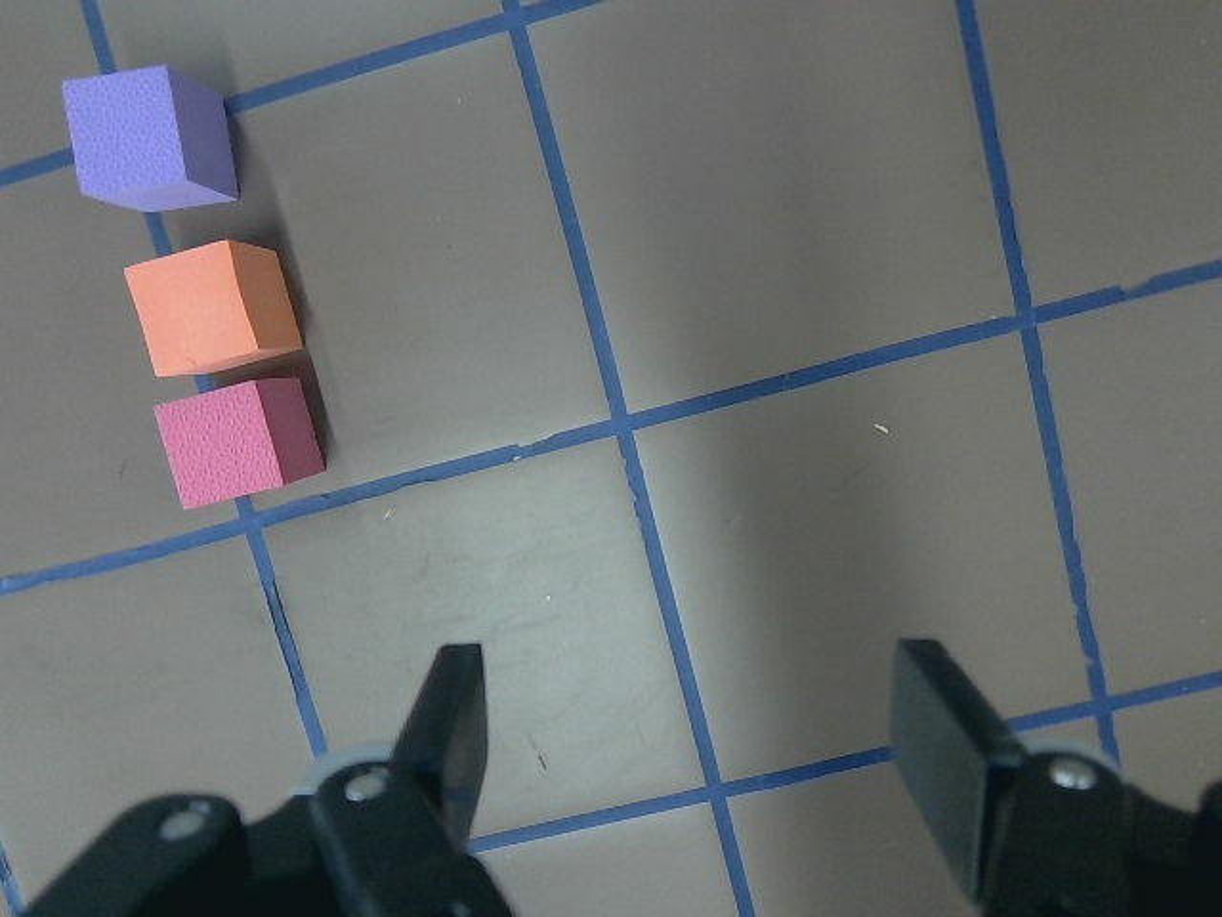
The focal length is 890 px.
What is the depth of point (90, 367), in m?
0.550
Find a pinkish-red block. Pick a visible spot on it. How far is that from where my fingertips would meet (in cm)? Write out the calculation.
Where the fingertips would meet: at (691, 673), depth ≈ 15.9 cm
Pinkish-red block: at (239, 440), depth ≈ 49.0 cm
Ahead = object depth − fingertip depth = 49.0 − 15.9 = 33.1 cm
Right of the fingertips ≈ -22.4 cm
Down from the fingertips ≈ -4.7 cm
Straight-line distance = √(ahead² + right² + down²) = √(33.1² + (-22.4)² + (-4.7)²) = 40.2 cm
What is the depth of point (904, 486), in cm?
53.0
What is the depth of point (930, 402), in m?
0.522
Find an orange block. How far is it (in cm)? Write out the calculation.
Location: (214, 306)
Edges: (143, 327), (285, 288)
Size in the image = √((285 − 143)² + (327 − 288)²) = 147 px
Actual size ≈ 7.9 cm
Depth = focal length × actual size / size in the image = 890 × 7.9 / 147 = 47.8 cm
